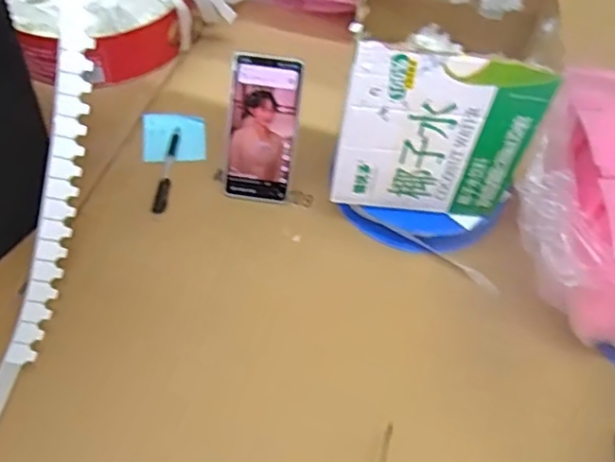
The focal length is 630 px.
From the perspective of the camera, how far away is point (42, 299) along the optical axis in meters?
0.58

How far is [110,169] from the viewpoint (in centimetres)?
73.2

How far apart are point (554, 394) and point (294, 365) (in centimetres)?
25.0

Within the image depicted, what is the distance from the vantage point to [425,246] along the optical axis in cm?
70.8

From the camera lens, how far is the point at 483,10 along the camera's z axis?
643mm

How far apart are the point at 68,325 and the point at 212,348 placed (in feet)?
0.47

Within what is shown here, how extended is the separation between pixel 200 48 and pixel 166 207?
0.30 m

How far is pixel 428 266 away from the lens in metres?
0.70

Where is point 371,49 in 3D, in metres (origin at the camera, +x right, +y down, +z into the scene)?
(0.054, -0.155, 0.538)

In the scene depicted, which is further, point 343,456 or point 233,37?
point 233,37

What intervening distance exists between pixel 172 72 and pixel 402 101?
39.7 centimetres

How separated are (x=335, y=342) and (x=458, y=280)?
15.3 centimetres

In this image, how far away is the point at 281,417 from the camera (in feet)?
2.02

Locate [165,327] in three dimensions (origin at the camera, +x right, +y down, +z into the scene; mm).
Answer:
(-145, 98, 634)

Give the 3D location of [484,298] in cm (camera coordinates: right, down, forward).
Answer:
(18.8, 7.2, 67.7)

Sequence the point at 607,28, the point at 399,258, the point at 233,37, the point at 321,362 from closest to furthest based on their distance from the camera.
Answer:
the point at 321,362 < the point at 399,258 < the point at 233,37 < the point at 607,28

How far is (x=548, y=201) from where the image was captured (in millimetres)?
572

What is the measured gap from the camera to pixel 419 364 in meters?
0.64

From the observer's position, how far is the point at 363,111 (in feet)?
1.93

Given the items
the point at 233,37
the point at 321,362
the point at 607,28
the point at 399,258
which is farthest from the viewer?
the point at 607,28

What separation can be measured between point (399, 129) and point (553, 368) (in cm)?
27.4

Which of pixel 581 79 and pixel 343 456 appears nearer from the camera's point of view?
pixel 343 456

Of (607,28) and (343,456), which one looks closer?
(343,456)
